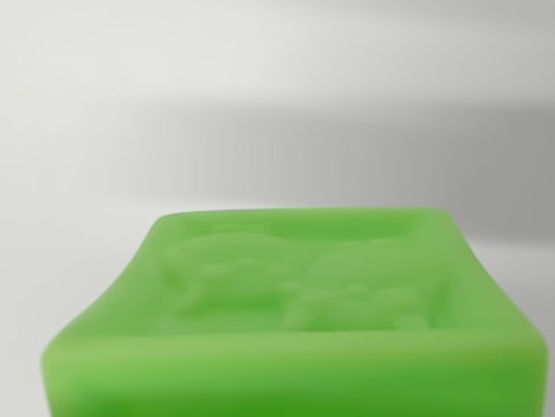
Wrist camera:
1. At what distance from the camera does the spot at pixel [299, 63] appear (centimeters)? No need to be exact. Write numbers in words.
Twenty-four centimetres
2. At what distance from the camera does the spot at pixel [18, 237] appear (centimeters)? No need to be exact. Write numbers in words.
Twenty-seven centimetres
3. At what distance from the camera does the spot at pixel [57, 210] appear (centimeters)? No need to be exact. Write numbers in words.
Twenty-six centimetres
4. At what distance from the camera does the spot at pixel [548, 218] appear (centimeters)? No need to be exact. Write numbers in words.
Twenty-five centimetres
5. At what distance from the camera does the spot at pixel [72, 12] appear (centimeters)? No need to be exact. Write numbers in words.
Twenty-four centimetres
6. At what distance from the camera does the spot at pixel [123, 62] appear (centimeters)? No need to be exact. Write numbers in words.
Twenty-four centimetres
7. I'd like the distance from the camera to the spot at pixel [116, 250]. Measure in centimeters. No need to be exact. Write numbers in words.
Twenty-seven centimetres
